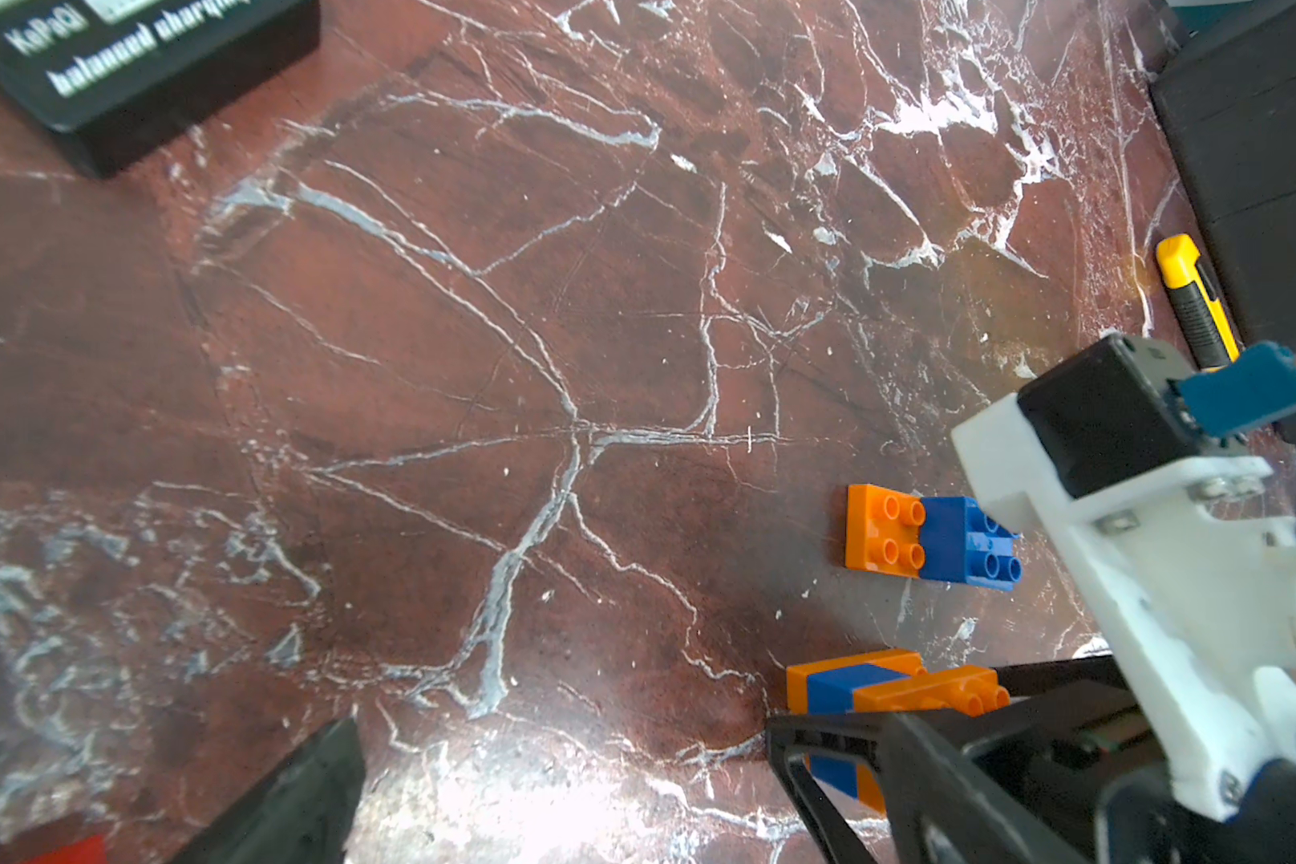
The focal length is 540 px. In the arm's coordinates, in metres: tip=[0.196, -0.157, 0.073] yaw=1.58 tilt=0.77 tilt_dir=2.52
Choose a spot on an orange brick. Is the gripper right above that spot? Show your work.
Orange brick: at (884, 519)
Spot straight below the gripper: (503, 658)
Error right in the image ~ 0.146 m
Error up in the image ~ 0.035 m
Image right, in the arm's axes = (cos(yaw), sin(yaw)) = (cos(1.58), sin(1.58)) = (-0.009, 1.000)
Image up, in the arm's axes = (-sin(yaw), cos(yaw)) = (-1.000, -0.009)
Move = error right * image right + error up * image up = 0.146 * (-0.009, 1.000) + 0.035 * (-1.000, -0.009) = (-0.036, 0.146) m
Target = tip + move = (0.196, -0.157) + (-0.036, 0.146) = (0.160, -0.011) m
Length of the move = sqrt((-0.036)**2 + 0.146**2) = 0.150 m
Lined up (within 0.02 m)? 0.150 >= 0.02, so no
